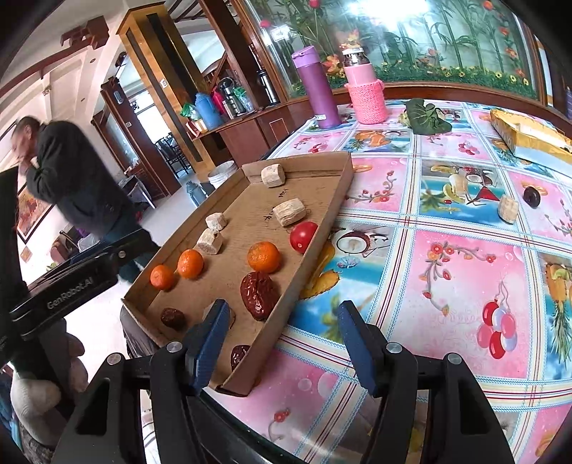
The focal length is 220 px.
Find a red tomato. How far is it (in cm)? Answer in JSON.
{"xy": [303, 236], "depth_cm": 20.2}
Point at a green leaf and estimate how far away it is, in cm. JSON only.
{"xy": [427, 116], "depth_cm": 30.0}
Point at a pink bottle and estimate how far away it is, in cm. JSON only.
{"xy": [365, 89], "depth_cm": 35.9}
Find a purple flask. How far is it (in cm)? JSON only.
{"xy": [316, 87], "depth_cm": 41.7}
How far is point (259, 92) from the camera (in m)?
1.37
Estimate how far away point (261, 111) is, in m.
1.38
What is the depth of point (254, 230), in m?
0.28
